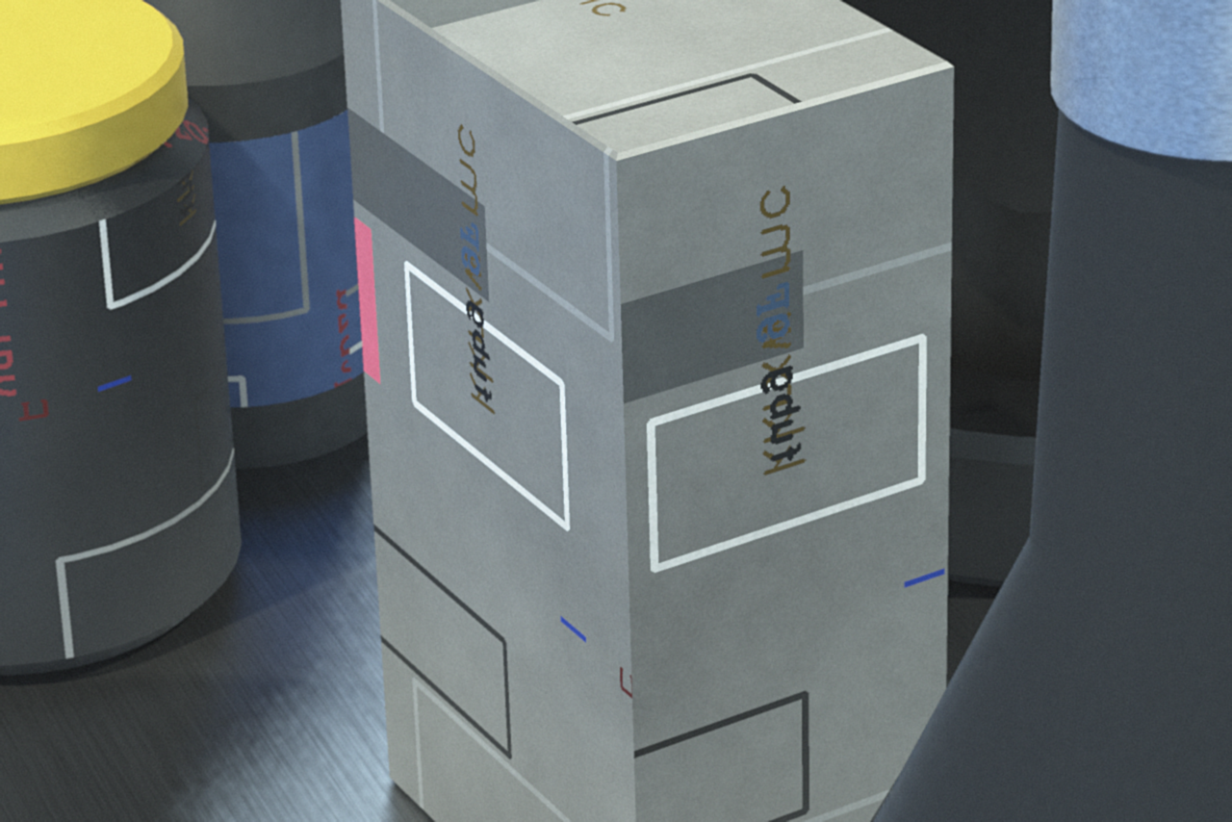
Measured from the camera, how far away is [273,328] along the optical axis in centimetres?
88.5

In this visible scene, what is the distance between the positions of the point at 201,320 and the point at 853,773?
0.568ft

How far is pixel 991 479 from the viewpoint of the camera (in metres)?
0.83

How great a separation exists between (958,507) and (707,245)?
190 mm

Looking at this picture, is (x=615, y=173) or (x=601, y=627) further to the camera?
(x=601, y=627)

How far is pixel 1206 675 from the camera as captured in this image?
1.232ft

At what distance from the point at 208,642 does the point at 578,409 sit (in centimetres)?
18.1

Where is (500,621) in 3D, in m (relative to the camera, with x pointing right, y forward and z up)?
(-0.020, 0.727, -0.036)

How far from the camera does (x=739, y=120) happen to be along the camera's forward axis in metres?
0.65

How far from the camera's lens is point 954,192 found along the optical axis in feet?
2.75

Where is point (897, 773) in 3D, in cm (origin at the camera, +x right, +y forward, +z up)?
(4.9, 72.9, -6.3)

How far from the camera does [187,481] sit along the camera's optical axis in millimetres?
823

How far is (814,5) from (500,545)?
0.11 metres

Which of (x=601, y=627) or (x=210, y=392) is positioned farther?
(x=210, y=392)

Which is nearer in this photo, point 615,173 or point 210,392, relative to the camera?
point 615,173

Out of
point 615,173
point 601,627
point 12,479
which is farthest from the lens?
point 12,479

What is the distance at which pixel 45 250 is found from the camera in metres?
0.78

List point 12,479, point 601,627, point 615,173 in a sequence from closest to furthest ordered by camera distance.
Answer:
point 615,173 < point 601,627 < point 12,479

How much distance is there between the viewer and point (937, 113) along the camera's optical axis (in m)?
0.67

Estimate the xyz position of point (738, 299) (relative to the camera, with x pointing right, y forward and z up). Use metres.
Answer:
(0.020, 0.667, 0.018)

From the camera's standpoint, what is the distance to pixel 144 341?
2.629ft

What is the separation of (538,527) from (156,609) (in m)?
0.15
